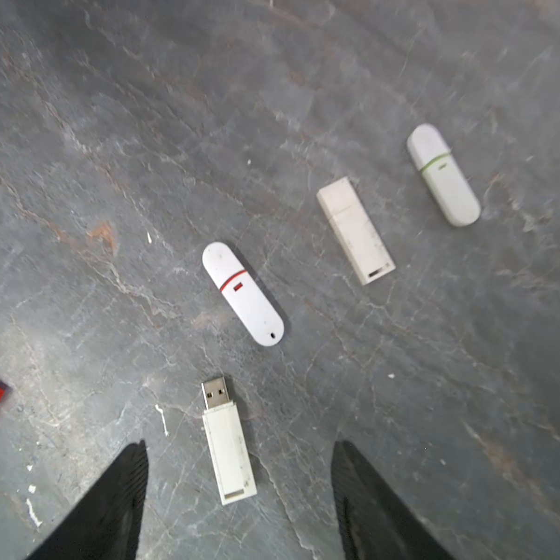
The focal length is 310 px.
**Question:** Looking through the camera, how would the white usb drive located at (228, 451) have to move, left/right, up/down and forward/back, to end up at the white cap located at (428, 146)?
Options: right 0.115 m, up 0.151 m, forward 0.029 m | right 0.115 m, down 0.151 m, forward 0.029 m | left 0.115 m, up 0.151 m, forward 0.029 m | left 0.115 m, down 0.151 m, forward 0.029 m
**Answer:** right 0.115 m, up 0.151 m, forward 0.029 m

**Question:** Would a 0.04 m gap between the fingers be too small for the white usb drive?
Options: No | Yes
**Answer:** No

